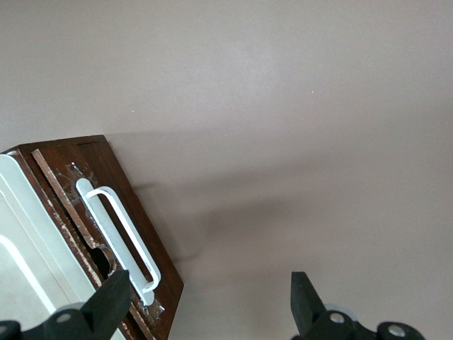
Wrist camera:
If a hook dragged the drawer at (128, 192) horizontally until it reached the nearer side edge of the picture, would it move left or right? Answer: Left.
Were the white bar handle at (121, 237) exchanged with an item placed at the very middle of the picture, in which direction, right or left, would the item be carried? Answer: Left.
